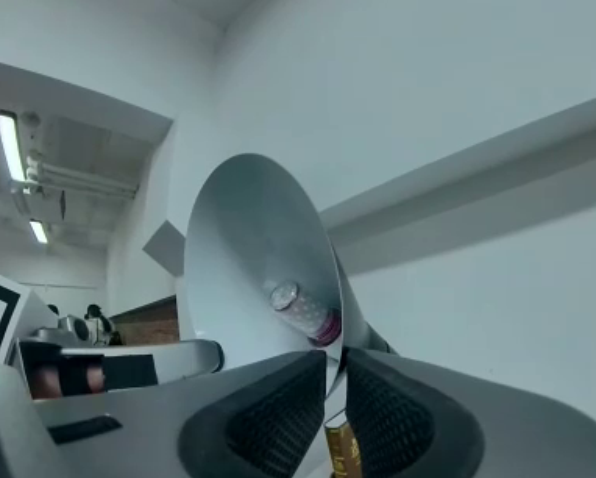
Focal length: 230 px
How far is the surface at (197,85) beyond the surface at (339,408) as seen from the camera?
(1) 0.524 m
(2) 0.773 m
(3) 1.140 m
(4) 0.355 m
1
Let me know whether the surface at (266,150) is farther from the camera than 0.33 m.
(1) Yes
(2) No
1
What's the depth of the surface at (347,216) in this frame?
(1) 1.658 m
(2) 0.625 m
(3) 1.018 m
2
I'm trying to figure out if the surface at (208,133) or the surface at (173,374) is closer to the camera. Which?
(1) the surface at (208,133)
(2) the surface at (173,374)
2
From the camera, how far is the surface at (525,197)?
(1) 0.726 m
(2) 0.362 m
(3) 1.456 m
2
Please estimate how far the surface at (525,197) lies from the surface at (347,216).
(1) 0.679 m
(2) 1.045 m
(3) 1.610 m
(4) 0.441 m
4
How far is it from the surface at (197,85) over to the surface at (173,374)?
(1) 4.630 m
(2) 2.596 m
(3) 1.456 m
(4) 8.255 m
3
